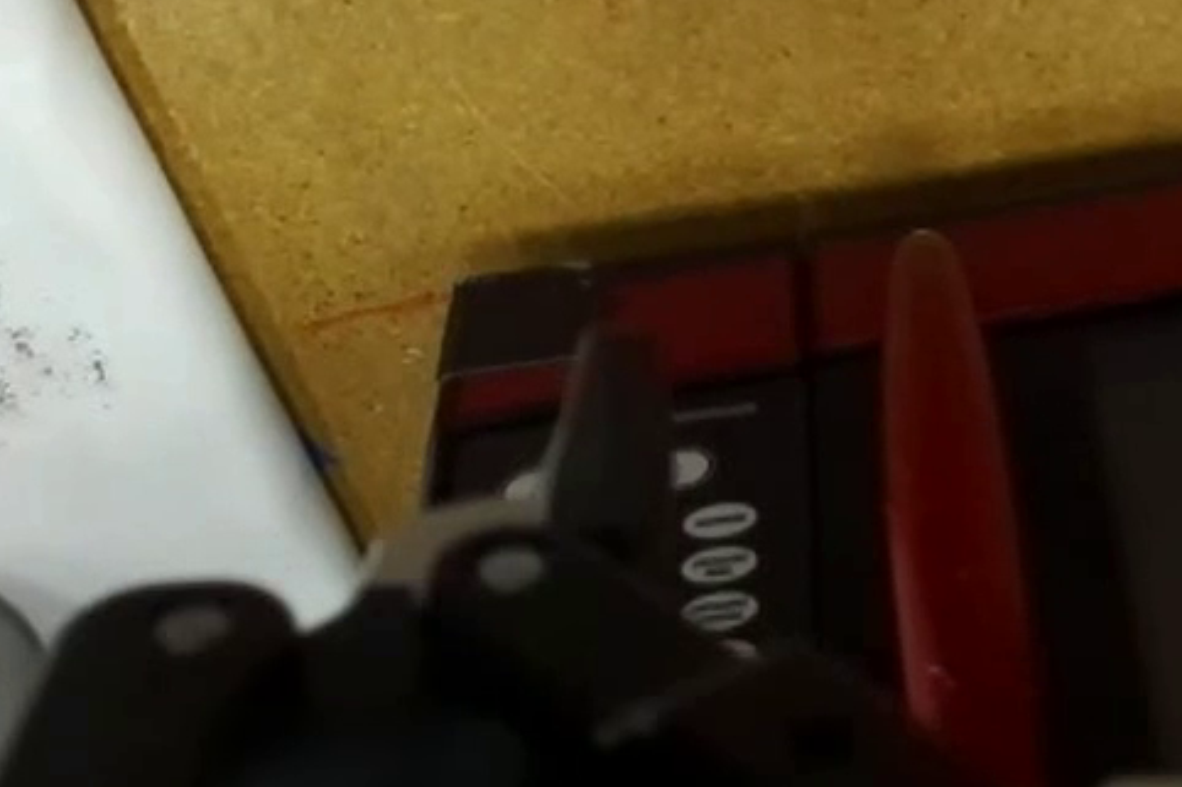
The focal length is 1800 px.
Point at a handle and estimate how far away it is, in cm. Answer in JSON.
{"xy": [952, 508], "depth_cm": 36.2}
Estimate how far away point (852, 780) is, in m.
0.088
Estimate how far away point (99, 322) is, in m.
0.543
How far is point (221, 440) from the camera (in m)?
0.576
